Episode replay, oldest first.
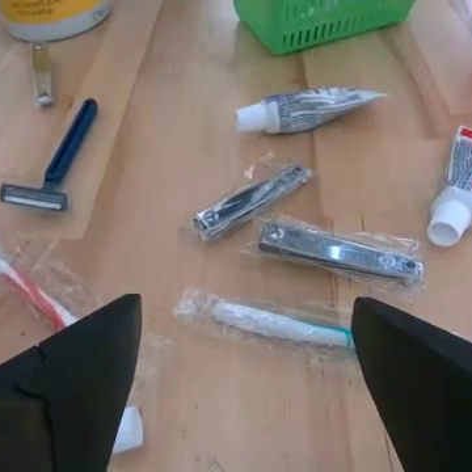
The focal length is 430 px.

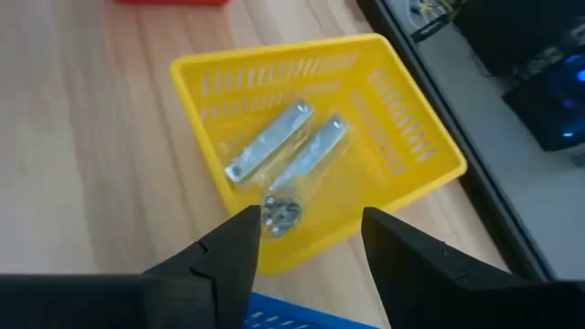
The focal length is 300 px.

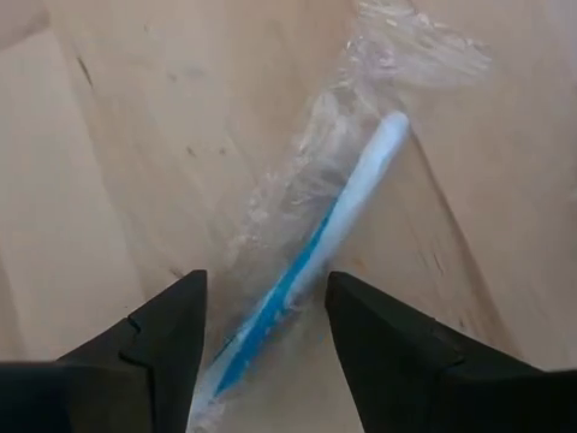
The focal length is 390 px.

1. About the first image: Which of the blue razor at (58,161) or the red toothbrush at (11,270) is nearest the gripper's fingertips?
Comparing the blue razor at (58,161) with the red toothbrush at (11,270), the fingertips are nearer to the red toothbrush.
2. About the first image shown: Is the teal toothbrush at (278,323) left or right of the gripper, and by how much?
Measured sideways from the fingers, the position of the teal toothbrush at (278,323) is 1.8 centimetres to the right.
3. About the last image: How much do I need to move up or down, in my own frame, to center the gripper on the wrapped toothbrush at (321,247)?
The up/down offset of the wrapped toothbrush at (321,247) from the tool axis, in the end effector's frame, is 1.0 centimetres up.
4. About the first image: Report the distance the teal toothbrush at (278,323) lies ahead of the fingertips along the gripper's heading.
The remaining forward travel before the fingers are even with the teal toothbrush at (278,323) is 7.1 centimetres.
